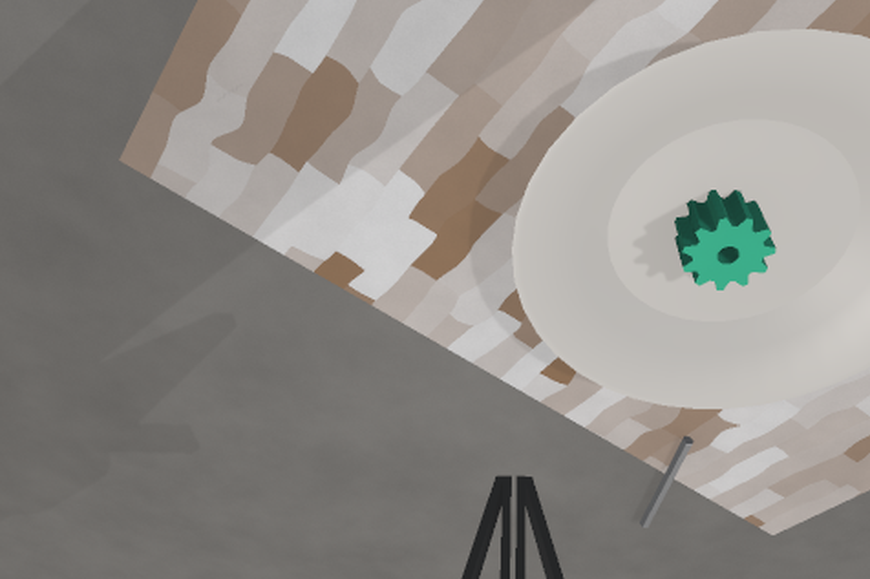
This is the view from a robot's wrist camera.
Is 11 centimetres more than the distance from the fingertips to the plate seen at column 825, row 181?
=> No.
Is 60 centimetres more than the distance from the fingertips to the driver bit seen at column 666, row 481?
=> Yes.
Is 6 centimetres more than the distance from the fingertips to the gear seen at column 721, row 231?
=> No.
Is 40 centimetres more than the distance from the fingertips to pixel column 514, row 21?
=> Yes.
